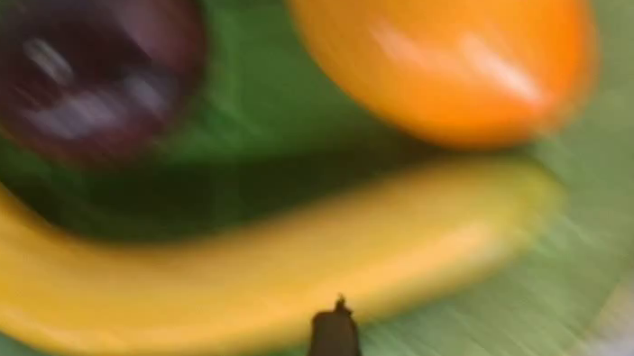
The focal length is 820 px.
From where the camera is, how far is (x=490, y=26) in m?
0.18

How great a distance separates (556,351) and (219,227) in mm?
100

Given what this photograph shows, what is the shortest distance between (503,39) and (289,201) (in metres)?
0.08

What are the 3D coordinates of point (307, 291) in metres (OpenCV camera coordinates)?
(-0.003, 0.029, 0.209)

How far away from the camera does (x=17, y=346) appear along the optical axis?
0.25 m

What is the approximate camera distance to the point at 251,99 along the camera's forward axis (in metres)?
0.23

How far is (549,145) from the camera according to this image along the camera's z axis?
0.22 metres

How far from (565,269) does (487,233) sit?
3.1cm

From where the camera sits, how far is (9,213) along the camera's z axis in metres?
0.22

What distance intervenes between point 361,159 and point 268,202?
0.095 ft

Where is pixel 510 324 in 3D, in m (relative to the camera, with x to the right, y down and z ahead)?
(0.054, 0.041, 0.234)

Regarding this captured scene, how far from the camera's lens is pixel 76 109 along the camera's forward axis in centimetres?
20.0

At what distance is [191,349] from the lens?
213 mm

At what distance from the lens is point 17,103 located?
20.2 cm

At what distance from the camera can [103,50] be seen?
0.20m

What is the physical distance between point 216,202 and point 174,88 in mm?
41

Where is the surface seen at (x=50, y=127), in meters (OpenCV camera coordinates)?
(-0.067, -0.013, 0.202)

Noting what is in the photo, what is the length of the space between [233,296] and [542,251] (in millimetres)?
86
